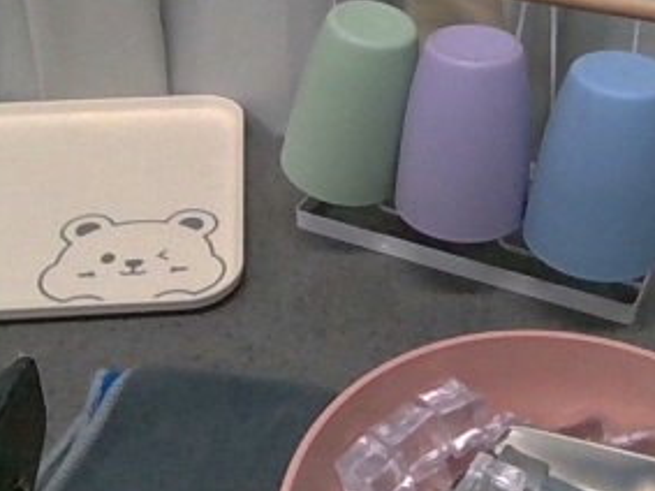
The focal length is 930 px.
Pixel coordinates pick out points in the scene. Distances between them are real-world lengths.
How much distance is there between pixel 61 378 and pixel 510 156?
0.911 feet

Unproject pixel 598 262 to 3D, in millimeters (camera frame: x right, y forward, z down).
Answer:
(145, 496, 9)

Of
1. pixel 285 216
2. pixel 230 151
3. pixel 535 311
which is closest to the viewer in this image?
pixel 535 311

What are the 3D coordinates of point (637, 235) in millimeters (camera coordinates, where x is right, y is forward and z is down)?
(164, 487, -6)

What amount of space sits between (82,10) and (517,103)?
0.380m

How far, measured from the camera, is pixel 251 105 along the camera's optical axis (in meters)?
0.761

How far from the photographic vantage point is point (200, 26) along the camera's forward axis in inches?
28.77

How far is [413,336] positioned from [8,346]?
237mm

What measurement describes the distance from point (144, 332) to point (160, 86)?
28.8cm

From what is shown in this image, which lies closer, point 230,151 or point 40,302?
point 40,302

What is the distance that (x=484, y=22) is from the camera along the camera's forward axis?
57.9cm

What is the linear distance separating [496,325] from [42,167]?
362mm

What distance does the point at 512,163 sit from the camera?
510 millimetres

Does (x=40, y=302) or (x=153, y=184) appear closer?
(x=40, y=302)

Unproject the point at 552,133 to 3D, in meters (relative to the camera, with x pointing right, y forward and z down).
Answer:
(0.120, 0.489, -0.060)

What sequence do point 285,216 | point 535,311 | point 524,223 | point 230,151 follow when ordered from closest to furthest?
1. point 524,223
2. point 535,311
3. point 285,216
4. point 230,151

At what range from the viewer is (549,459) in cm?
35.2

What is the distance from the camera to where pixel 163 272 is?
0.593 metres

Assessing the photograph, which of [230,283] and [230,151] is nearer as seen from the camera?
[230,283]

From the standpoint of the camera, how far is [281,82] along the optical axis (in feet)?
2.416

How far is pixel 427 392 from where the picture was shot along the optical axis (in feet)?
1.268

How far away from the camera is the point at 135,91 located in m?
0.768

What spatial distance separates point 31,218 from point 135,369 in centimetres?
19.9
